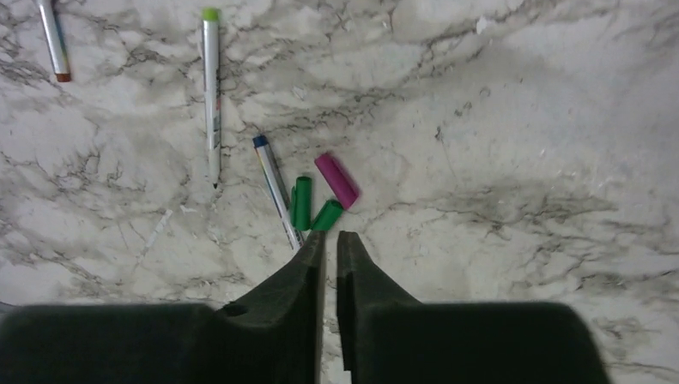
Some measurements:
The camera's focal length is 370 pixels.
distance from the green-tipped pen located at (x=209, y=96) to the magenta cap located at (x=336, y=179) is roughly 11.2 centimeters
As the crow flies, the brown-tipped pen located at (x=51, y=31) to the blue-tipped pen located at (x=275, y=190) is 23.2 centimeters.
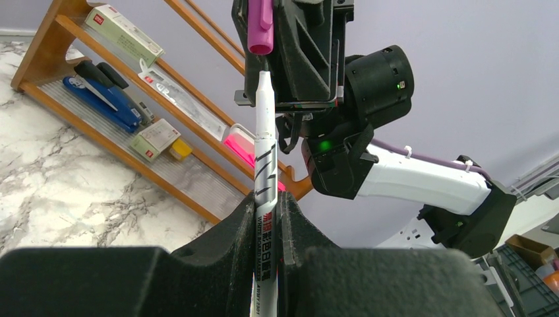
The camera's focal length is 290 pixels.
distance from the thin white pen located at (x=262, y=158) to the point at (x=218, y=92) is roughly 62.9 centimeters
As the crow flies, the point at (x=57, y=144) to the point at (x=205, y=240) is 50.9 centimeters.
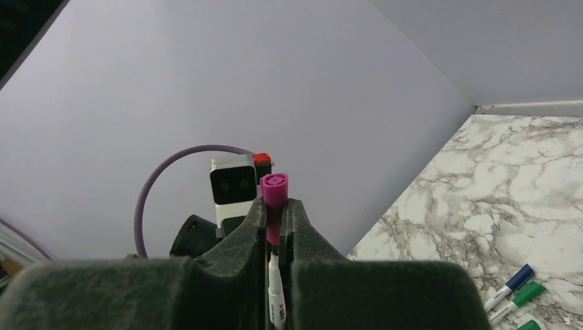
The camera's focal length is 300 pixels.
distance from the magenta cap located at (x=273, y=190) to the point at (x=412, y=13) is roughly 70.4 centimeters
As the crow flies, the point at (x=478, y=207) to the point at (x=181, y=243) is 52.4 centimeters.
